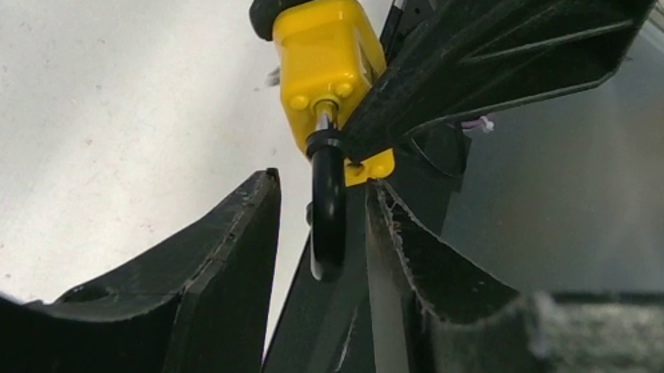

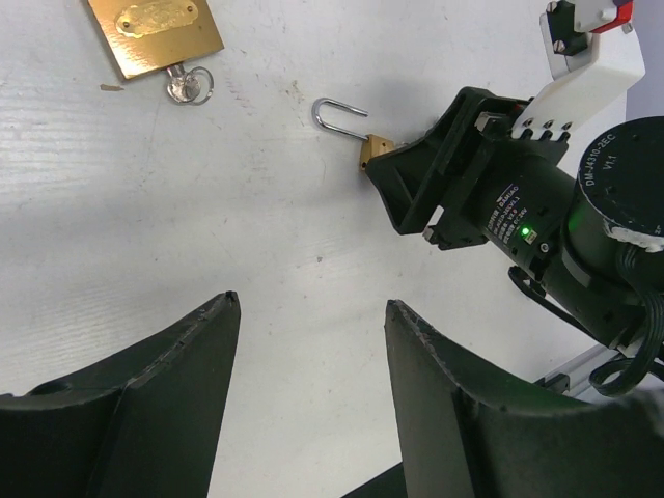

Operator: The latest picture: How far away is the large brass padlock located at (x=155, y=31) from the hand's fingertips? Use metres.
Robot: 0.197 metres.
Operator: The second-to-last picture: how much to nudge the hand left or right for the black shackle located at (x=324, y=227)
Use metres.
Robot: Right by 0.002 metres.
